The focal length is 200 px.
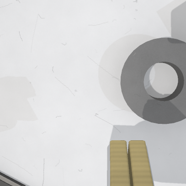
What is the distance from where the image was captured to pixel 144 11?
17.6cm

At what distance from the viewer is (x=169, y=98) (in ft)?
0.55

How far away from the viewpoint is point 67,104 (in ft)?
0.64

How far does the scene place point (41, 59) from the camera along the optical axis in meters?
0.20

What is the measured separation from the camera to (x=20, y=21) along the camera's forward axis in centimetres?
19.5

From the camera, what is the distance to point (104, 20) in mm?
182

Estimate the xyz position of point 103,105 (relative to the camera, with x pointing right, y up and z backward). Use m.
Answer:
(0.010, -0.012, -0.190)

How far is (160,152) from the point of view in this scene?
7.33 inches

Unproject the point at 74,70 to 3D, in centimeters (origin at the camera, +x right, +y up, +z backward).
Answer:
(-1.7, 2.1, -19.1)

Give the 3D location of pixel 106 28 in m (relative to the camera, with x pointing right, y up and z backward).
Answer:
(0.012, 0.058, -0.182)

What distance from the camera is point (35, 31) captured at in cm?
19.3

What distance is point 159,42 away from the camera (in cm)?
15.8
